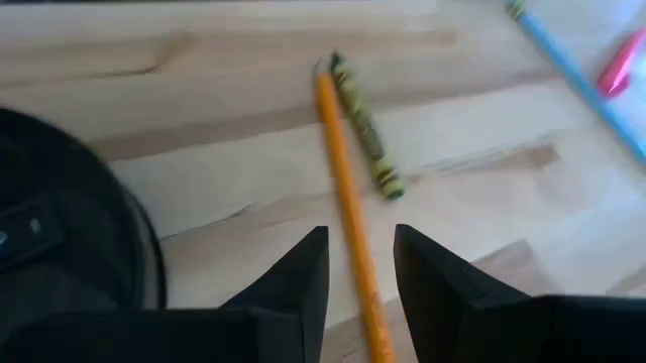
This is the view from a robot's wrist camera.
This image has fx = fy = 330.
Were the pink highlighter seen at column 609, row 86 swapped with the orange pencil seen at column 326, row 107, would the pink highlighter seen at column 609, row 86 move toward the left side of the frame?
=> yes
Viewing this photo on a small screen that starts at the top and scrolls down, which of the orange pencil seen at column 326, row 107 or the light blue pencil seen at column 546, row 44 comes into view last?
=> the orange pencil
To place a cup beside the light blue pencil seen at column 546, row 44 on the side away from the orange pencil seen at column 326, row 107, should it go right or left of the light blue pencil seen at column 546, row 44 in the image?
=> right
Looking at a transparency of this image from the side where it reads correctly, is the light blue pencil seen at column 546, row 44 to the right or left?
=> right
